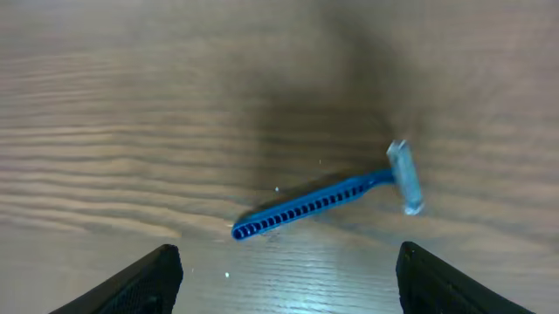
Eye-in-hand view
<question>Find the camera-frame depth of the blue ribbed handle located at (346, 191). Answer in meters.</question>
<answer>roughly 0.171 meters</answer>
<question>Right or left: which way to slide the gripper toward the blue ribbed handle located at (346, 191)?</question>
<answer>right</answer>
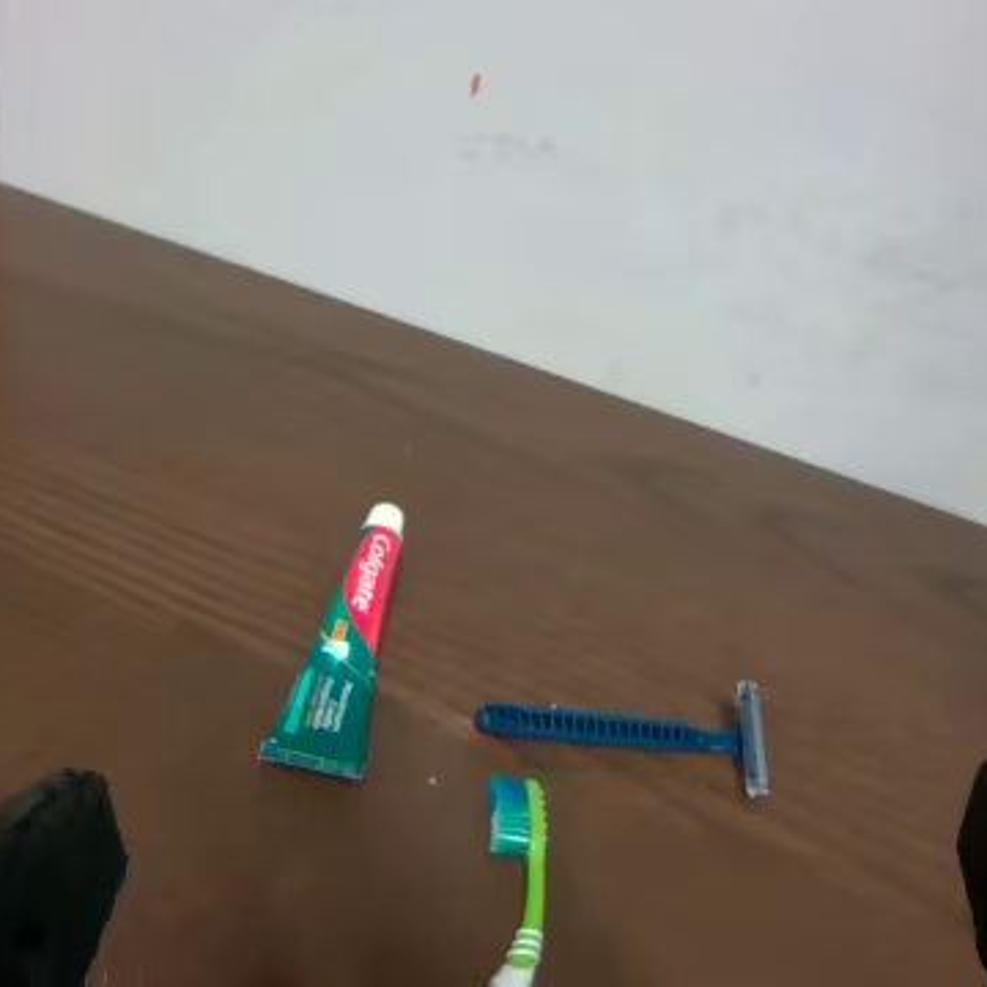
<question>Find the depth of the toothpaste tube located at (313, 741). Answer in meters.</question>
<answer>roughly 0.296 meters</answer>
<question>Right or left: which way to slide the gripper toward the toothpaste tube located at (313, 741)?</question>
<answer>left</answer>
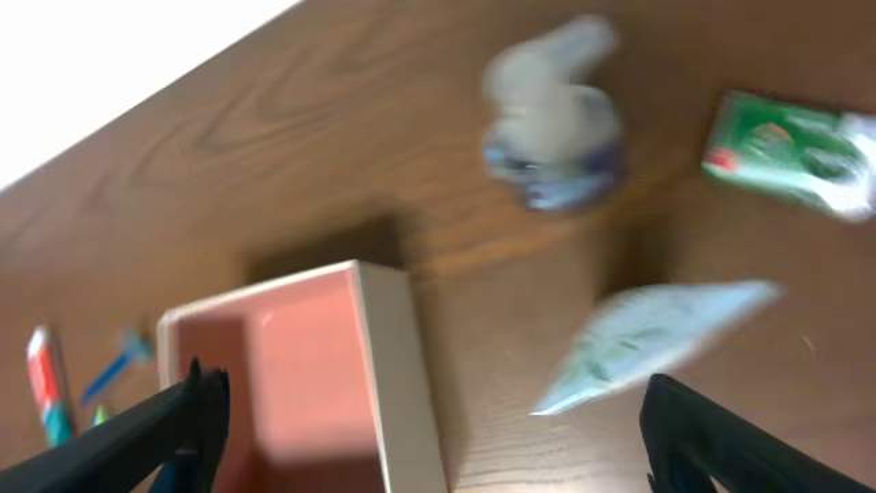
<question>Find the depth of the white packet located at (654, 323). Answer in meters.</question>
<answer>roughly 0.145 meters</answer>
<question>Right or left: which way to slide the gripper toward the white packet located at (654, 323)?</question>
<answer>right</answer>
